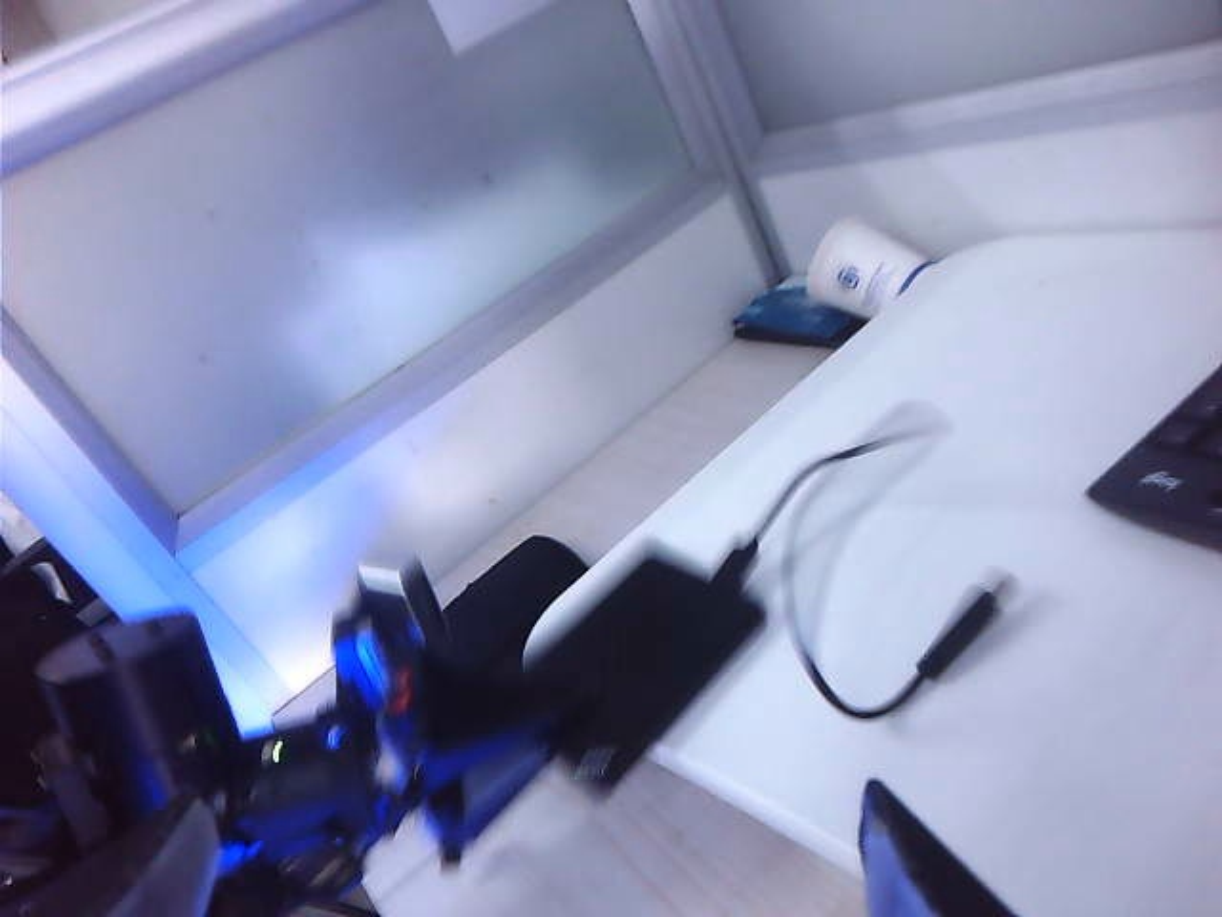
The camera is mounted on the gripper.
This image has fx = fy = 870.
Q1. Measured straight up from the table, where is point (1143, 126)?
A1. 67 mm

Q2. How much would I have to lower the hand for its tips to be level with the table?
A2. 212 mm

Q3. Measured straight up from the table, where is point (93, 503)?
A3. 146 mm

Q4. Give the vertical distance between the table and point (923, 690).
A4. 0 mm

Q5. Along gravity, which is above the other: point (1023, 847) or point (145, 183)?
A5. point (145, 183)

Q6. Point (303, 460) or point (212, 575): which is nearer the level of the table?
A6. point (212, 575)

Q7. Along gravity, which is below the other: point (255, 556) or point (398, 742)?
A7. point (255, 556)

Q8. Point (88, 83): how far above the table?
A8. 358 mm

